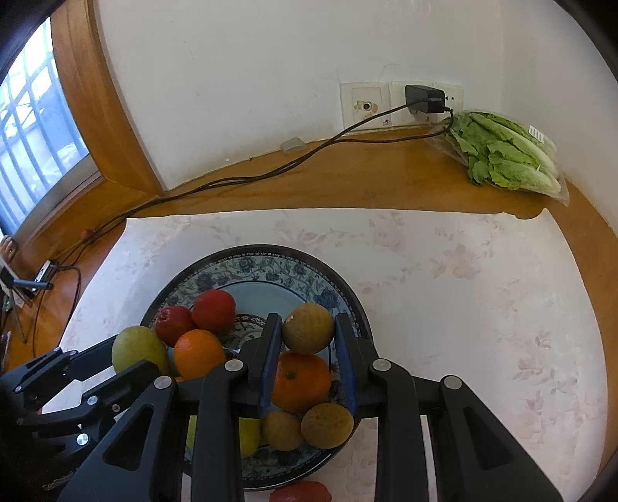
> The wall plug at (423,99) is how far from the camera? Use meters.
0.26 meters
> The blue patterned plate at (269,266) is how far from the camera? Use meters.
0.18 meters
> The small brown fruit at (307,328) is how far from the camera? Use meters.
0.11 meters
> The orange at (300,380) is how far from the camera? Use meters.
0.11 meters
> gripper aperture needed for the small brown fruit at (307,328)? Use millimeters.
27 millimeters
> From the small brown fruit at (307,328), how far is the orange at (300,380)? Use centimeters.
3 centimeters
